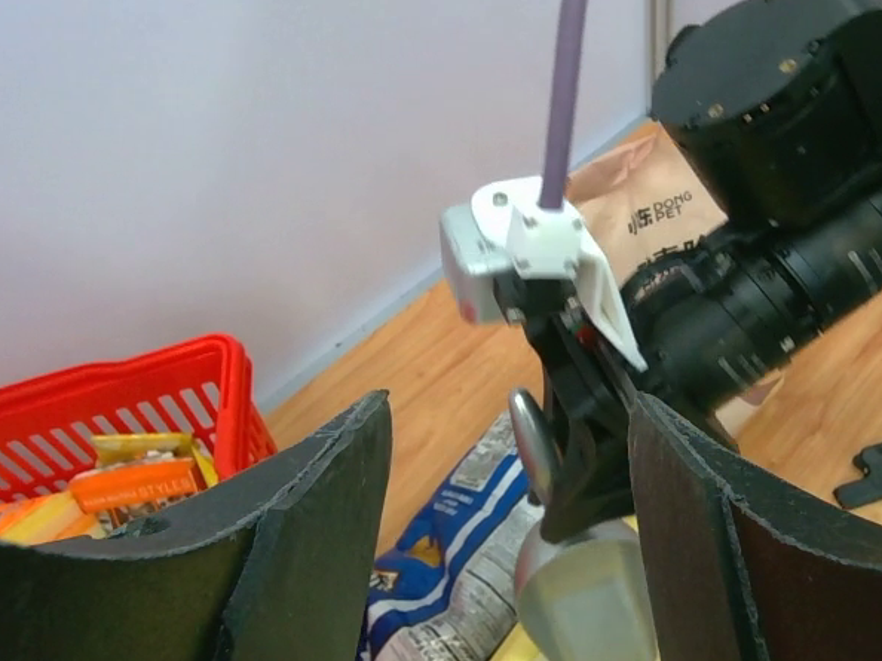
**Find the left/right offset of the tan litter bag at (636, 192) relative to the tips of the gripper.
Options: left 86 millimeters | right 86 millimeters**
right 86 millimeters

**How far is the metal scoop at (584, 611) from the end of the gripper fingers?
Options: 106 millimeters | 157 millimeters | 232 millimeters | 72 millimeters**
232 millimeters

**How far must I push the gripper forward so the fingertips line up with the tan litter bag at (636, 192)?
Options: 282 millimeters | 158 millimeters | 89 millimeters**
282 millimeters

